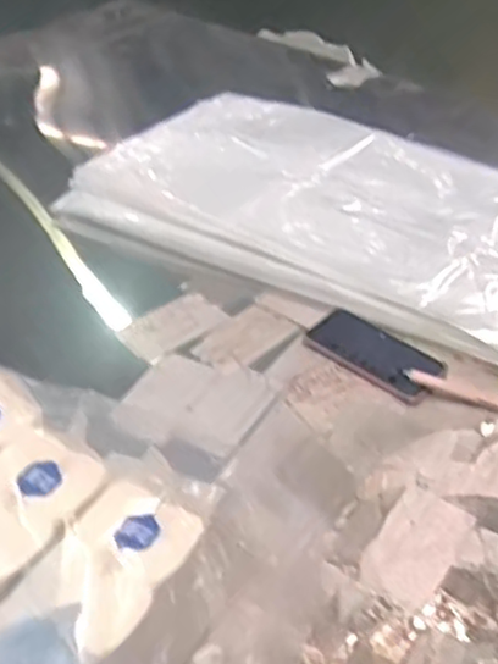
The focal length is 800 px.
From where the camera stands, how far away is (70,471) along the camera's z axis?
0.660 metres

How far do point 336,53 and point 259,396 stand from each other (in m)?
1.146

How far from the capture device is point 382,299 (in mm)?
1001

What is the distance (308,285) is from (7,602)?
580 mm

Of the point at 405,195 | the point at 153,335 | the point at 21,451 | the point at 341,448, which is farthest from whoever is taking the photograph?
the point at 405,195

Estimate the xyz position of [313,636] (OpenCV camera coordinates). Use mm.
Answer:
(55, 255, 683)

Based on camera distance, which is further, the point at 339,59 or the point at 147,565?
the point at 339,59

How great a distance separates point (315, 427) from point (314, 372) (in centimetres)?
8.3

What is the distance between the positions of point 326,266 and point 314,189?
0.184 metres

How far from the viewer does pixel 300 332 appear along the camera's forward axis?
97.1 centimetres

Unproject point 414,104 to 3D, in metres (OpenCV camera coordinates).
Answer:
(0.326, -0.451, 1.538)

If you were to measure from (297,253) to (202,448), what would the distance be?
0.346 meters

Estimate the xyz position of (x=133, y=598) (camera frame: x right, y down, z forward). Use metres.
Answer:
(-0.077, 0.182, 0.570)

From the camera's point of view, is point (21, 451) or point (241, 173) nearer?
point (21, 451)

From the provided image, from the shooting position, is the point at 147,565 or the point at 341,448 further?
the point at 341,448

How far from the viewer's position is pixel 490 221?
1.156m

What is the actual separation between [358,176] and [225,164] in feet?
0.716

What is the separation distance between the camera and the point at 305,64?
5.168 ft

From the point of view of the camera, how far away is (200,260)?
1.089 meters

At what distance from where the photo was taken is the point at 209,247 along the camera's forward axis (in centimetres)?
110.6

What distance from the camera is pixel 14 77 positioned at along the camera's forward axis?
5.219ft

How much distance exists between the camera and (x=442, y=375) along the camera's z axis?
0.912 m

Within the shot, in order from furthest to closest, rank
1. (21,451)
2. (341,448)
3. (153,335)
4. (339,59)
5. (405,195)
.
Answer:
(339,59)
(405,195)
(153,335)
(341,448)
(21,451)
